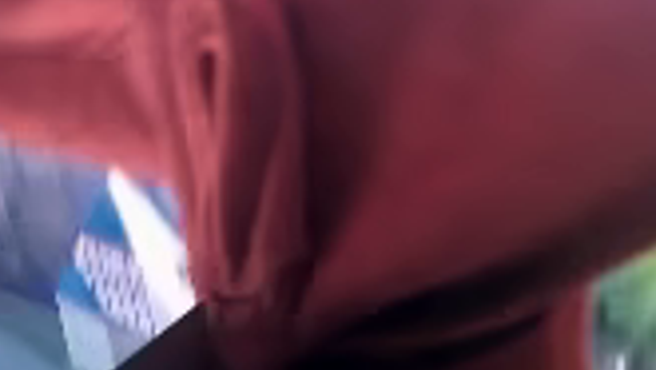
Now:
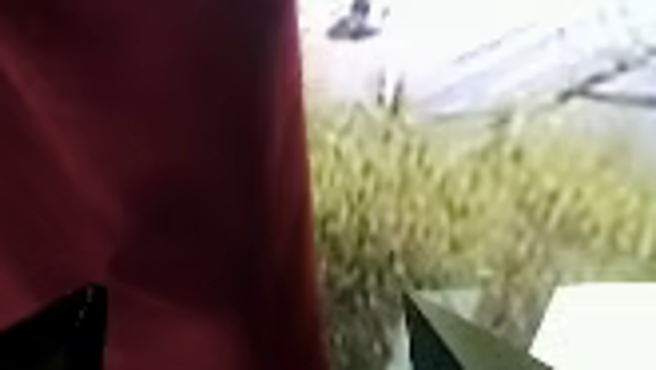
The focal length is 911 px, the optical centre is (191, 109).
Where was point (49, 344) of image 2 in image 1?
on the gripper
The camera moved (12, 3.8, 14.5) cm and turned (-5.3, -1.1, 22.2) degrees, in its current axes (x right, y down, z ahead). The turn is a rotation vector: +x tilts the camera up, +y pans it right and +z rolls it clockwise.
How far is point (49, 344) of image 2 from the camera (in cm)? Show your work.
In image 1: it moves with the camera, so can't triangulate
Depth by eye ≈ 15.9 cm
